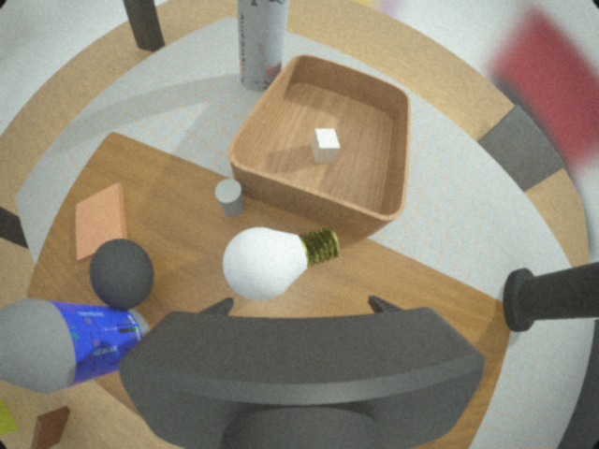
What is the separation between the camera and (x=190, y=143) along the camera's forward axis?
0.713ft

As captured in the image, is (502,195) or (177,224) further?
(502,195)

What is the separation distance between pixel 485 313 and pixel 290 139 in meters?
0.304

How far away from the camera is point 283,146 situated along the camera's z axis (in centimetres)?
22.5

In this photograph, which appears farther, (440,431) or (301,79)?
(301,79)

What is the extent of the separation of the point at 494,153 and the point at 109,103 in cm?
249.2

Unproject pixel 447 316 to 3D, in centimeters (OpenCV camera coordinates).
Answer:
(15.4, 9.6, 19.0)

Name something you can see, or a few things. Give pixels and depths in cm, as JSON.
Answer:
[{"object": "tile", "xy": [99, 221], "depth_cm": 16.7}, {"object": "cap", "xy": [230, 197], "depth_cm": 16.9}, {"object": "block", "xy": [325, 145], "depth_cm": 20.1}, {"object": "tray", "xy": [358, 162], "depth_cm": 23.0}, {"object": "ball", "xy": [122, 273], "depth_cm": 12.1}, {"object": "bulb", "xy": [274, 259], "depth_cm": 14.0}]

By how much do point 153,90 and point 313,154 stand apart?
0.828ft

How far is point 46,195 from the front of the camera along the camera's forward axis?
0.561 ft

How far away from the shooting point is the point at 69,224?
0.168 meters

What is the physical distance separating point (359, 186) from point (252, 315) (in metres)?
0.156

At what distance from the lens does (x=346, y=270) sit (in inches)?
7.64

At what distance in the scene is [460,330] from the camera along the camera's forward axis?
7.33 inches

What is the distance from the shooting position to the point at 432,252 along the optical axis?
0.694ft

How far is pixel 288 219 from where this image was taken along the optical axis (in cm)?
20.3

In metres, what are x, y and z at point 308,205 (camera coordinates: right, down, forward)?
(0.007, -0.015, 0.180)

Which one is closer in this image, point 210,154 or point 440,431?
point 440,431
